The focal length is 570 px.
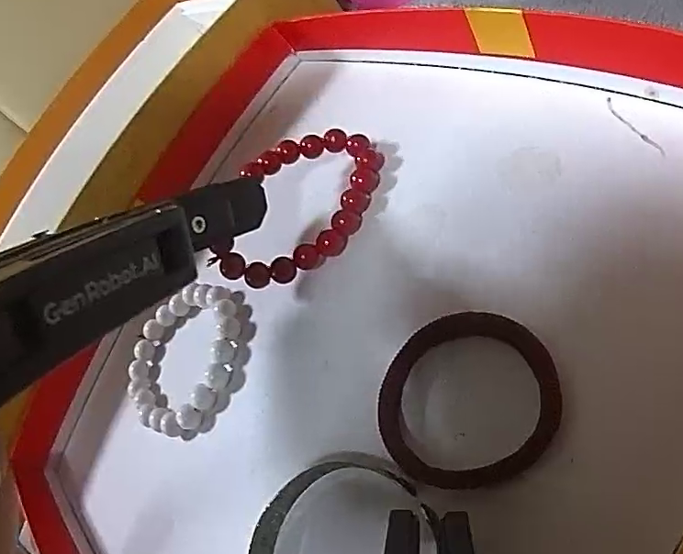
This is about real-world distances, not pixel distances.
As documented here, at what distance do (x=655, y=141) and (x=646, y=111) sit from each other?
0.55 inches

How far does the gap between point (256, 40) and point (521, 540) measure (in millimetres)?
259

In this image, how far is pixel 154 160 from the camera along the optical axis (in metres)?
0.26

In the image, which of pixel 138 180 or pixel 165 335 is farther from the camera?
pixel 138 180

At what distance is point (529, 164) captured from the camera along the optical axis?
0.17 metres

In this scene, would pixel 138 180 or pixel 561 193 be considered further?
pixel 138 180

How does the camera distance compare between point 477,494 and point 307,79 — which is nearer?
point 477,494

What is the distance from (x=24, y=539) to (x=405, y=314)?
26.4cm

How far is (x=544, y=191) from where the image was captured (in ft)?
0.53

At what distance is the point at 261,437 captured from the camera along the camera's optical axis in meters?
0.18

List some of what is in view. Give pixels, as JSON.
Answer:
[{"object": "dark maroon hair band", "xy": [471, 403]}, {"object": "white bead bracelet", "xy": [195, 366]}, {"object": "grey-green bangle", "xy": [264, 546]}]

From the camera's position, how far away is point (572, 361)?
132mm

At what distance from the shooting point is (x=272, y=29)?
276mm

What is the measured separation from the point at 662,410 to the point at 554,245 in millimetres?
57

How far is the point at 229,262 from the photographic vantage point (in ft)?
0.64

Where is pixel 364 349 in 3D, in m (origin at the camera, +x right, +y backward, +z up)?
(0.007, -0.170, -0.022)

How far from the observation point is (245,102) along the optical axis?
0.28m

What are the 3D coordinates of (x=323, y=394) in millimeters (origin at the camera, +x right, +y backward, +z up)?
(-6, -171, -36)
